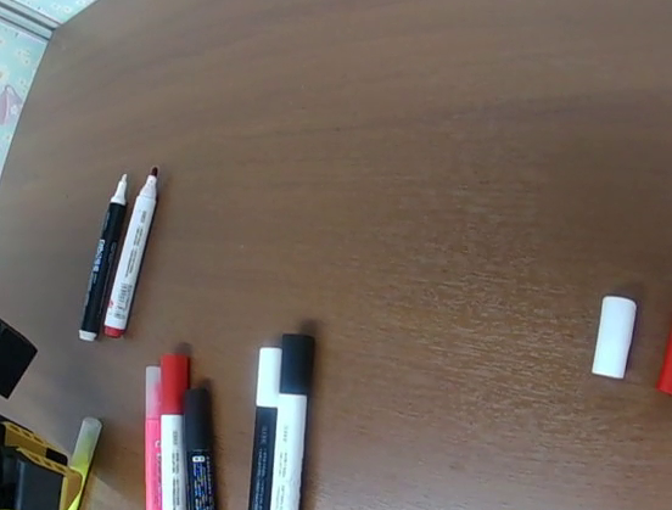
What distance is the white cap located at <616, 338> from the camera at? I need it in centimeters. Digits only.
17.9

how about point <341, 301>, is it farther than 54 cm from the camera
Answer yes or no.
no

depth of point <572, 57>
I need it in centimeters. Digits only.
22.7

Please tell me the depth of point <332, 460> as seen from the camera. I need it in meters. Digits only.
0.245

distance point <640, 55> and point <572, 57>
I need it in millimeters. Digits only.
39

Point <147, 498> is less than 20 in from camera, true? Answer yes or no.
yes

